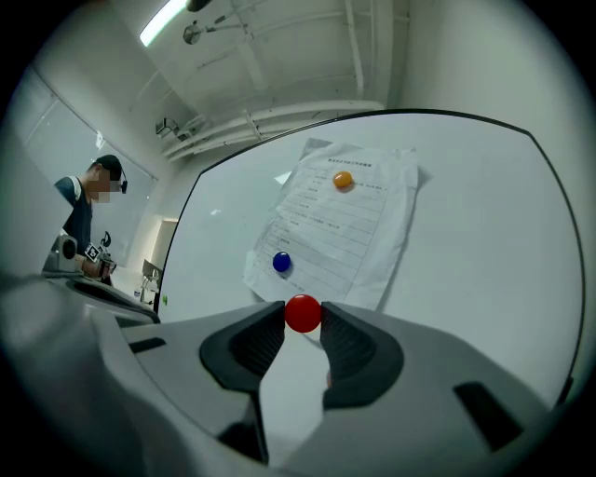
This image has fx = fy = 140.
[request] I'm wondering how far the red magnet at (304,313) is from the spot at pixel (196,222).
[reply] The spot at pixel (196,222) and the red magnet at (304,313) are 459 millimeters apart.
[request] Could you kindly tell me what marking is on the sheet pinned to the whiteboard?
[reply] Lines of printed text
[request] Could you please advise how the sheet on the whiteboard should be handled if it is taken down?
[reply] Gently, to avoid tearing it
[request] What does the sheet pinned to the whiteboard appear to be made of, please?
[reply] Paper
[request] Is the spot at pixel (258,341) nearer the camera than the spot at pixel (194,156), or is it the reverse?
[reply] In the depth comparison of the spot at pixel (258,341) and the spot at pixel (194,156), the closer one is the spot at pixel (258,341).
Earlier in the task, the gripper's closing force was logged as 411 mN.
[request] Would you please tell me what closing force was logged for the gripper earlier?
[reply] 411 mN
